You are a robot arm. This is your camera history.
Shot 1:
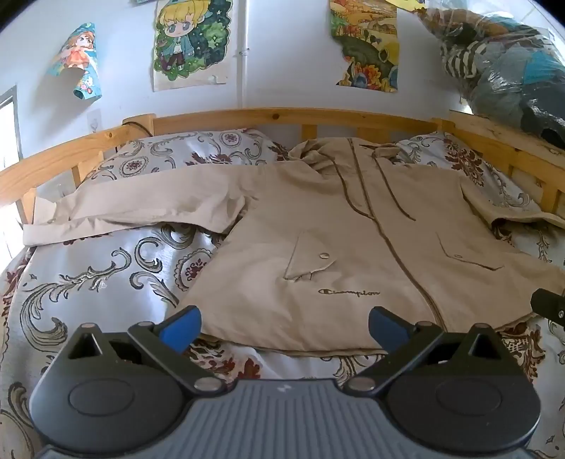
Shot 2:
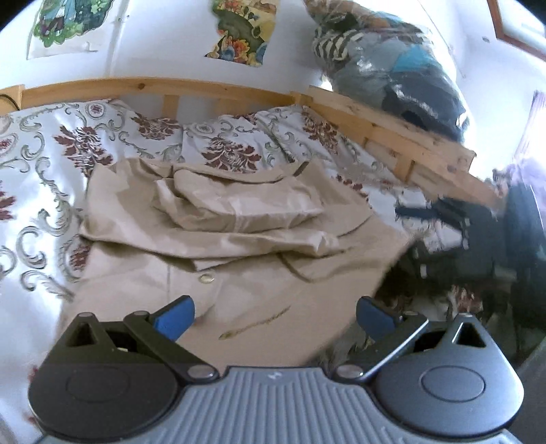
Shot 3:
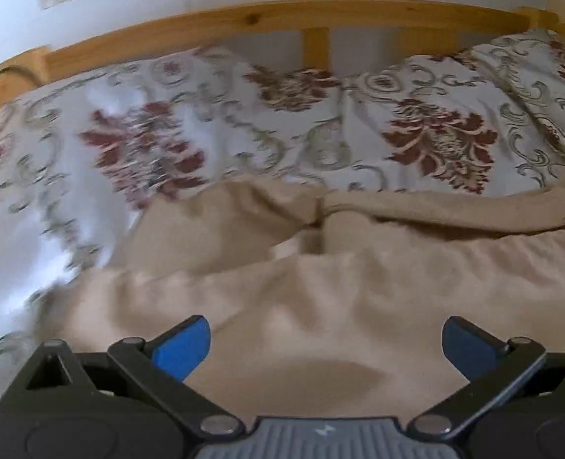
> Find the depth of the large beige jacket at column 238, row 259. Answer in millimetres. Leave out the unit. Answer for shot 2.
340
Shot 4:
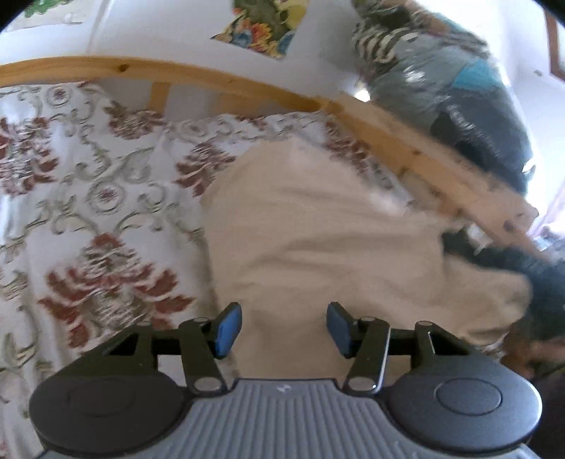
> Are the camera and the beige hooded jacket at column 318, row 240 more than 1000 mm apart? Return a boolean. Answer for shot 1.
false
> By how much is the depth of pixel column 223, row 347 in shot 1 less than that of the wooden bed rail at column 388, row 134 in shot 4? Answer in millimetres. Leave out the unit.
407
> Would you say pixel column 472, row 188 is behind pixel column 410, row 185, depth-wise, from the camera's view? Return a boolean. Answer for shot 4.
false
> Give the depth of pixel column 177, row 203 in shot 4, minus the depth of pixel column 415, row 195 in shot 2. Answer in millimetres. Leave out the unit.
-184
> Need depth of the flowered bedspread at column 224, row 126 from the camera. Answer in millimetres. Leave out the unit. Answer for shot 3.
485
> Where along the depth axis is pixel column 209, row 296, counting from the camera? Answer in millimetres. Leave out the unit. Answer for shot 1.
286
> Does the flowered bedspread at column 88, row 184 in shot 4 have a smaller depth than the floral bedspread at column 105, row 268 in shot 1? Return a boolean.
false
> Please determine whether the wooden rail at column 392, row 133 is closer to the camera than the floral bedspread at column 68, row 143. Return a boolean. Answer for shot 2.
false
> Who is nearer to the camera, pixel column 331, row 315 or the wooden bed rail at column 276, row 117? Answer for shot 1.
pixel column 331, row 315
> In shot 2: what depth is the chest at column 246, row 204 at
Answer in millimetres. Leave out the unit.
379
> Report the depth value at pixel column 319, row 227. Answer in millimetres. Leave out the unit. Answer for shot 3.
299
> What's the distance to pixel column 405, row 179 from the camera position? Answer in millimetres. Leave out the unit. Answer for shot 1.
595
